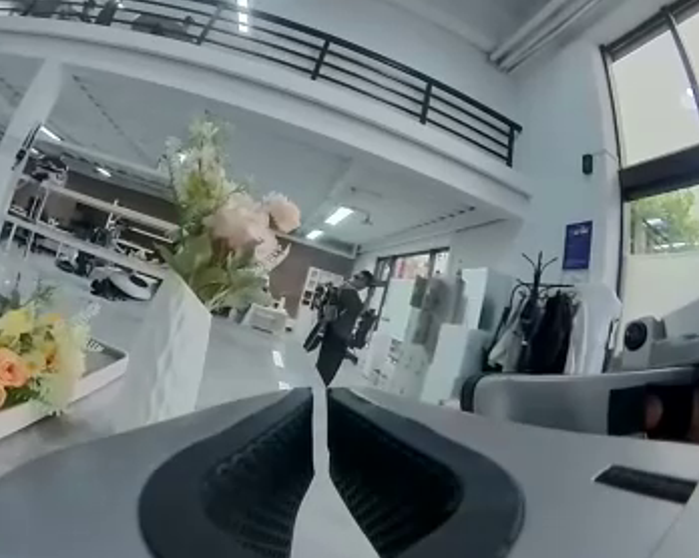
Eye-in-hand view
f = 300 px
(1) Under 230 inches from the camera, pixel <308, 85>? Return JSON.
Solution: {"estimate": true}
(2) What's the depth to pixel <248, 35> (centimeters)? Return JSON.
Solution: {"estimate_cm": 251.7}
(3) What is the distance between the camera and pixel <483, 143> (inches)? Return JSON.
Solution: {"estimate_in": 132.2}
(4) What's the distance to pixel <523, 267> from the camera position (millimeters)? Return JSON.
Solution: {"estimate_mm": 3081}
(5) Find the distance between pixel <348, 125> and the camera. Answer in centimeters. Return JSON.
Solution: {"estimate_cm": 257.4}
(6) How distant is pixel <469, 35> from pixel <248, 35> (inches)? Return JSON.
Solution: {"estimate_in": 116.6}
